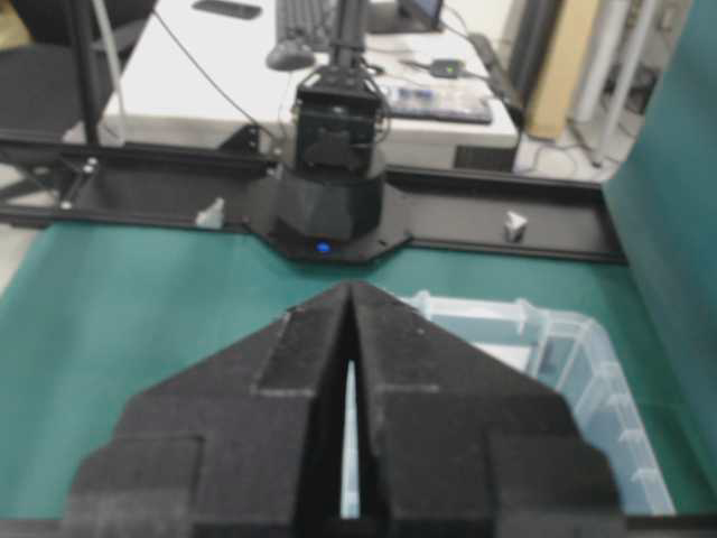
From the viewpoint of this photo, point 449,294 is 80 centimetres away.
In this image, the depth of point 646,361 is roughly 74 centimetres.
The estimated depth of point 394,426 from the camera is 8 centimetres.
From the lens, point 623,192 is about 93 centimetres away.
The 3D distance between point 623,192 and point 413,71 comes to 51 centimetres.
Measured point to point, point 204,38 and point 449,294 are 83 centimetres apart.
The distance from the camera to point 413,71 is 130 centimetres.
